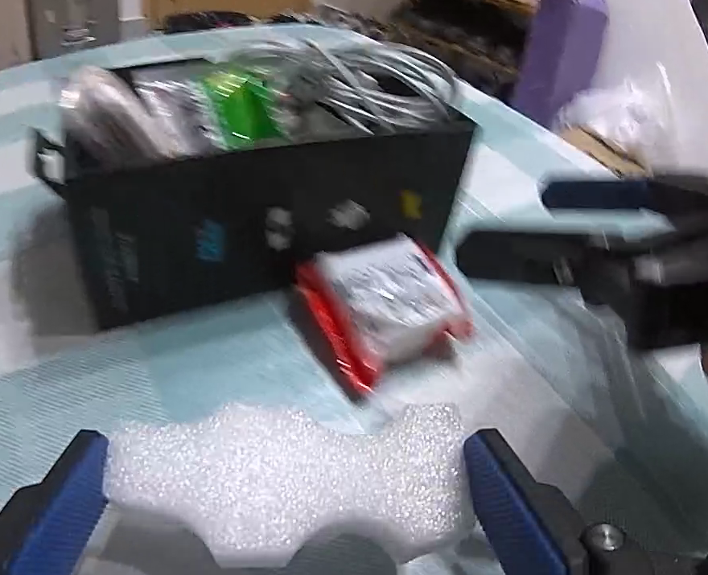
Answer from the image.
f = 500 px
In three-dimensional space, how far apart are the surface at (480, 285) and the surface at (222, 68), in inches? Tell me briefly. I'd say 6 inches.
Is the surface at (480, 285) less than 20 inches out from the lens? Return a boolean. True
How much is the distance from the surface at (651, 507) to the surface at (190, 52), in inches? Tell me briefly. Best guess: 22 inches.
distance camera the surface at (352, 51)
Answer in inches. Tell me briefly. 8 inches, roughly.
What's the distance between the surface at (352, 51) and the surface at (612, 563), in inches? Tell me briefly. Straight line: 9 inches.
